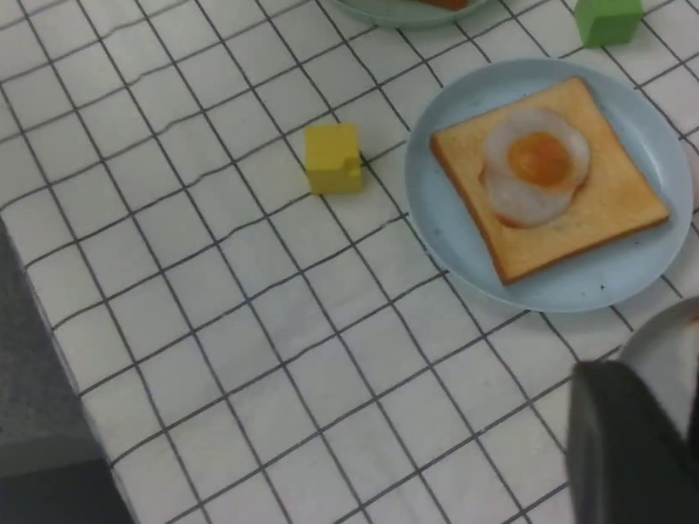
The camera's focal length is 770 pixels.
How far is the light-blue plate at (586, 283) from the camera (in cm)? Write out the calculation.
True size ≈ 18.6 cm
Edge pixels: (405, 185), (691, 185)
Size in pixels = 691 - 405 = 286 px
Depth = focal length × true size / size in pixels = 770 × 18.6 / 286 = 50.1 cm
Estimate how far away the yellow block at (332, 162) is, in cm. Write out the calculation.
True size ≈ 4.6 cm
Edge pixels: (329, 124), (335, 193)
Size in pixels = √((335 - 329)² + (193 - 124)²) = 69 px
Depth = focal length × true size / size in pixels = 770 × 4.6 / 69 = 51.3 cm
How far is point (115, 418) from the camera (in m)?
0.470
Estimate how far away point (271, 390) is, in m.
0.474
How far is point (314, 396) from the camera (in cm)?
47.2
